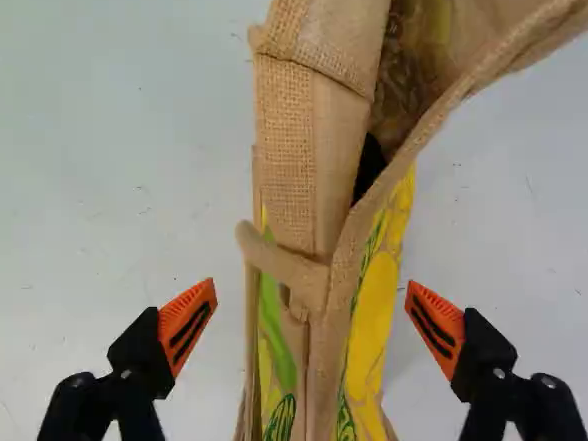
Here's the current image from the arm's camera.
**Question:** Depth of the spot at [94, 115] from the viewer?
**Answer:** 0.389 m

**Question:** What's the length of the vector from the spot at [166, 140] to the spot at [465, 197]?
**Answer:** 0.471 m

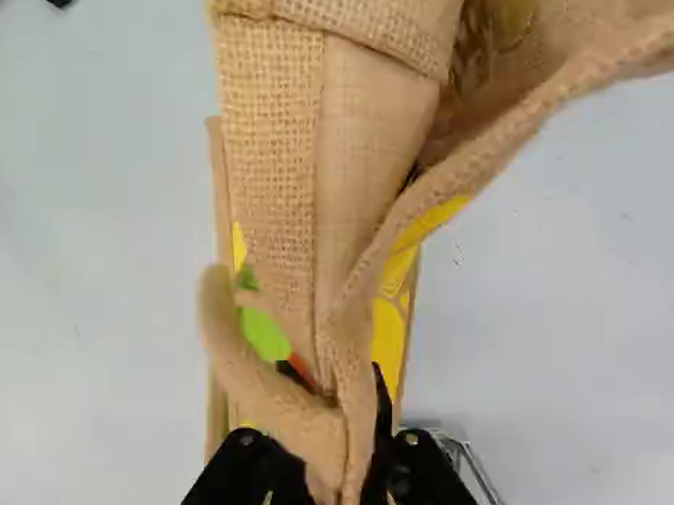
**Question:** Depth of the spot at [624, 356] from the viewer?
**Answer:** 0.837 m

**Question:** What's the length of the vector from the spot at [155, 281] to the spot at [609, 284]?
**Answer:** 1.076 m

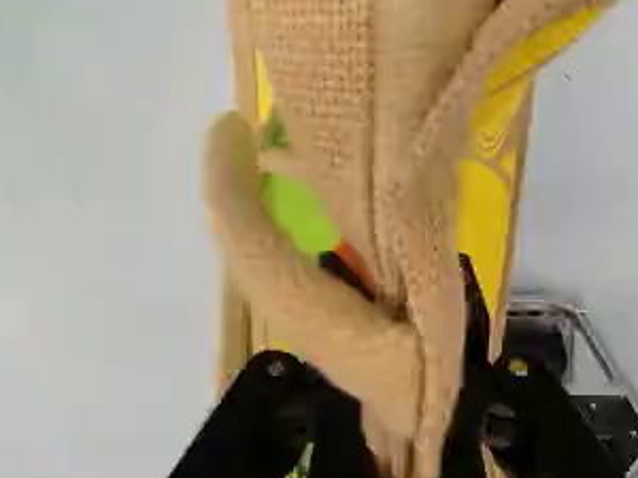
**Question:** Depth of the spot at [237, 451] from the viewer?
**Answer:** 0.118 m

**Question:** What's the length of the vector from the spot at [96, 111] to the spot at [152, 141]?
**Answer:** 0.113 m

